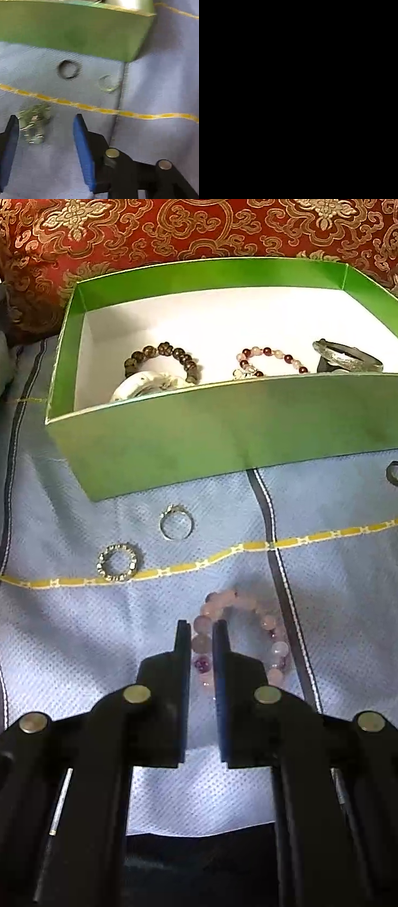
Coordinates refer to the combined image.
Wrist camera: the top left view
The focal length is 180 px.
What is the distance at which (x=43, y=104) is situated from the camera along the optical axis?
169 millimetres

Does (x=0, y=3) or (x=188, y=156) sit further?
(x=188, y=156)

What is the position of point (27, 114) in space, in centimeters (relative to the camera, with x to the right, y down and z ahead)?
(-6.7, 1.6, 16.1)

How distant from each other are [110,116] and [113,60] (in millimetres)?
60

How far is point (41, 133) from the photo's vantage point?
16.0 cm

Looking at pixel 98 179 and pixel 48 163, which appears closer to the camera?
pixel 98 179

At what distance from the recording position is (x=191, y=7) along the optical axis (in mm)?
236

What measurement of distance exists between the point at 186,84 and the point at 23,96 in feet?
0.58

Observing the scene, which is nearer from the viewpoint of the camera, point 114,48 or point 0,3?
point 0,3

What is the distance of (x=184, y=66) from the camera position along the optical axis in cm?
19.9

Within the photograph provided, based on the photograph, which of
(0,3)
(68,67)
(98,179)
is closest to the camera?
(98,179)

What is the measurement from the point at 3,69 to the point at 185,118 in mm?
203

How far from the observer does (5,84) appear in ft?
0.56

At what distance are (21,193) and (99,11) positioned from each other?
0.552ft

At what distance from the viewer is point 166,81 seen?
7.49 inches

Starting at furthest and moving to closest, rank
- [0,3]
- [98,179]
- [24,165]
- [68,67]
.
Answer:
[68,67], [24,165], [0,3], [98,179]

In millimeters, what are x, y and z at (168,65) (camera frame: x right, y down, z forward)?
(82, -36, 198)

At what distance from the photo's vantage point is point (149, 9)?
0.423 ft

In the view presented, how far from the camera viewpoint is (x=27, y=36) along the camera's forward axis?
6.67 inches

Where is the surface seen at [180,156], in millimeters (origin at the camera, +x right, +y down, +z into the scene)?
(85, 58, 164)

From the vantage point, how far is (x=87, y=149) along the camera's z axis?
0.295 feet

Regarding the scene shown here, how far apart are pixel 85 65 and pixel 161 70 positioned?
87 mm

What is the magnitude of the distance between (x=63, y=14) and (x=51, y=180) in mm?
143
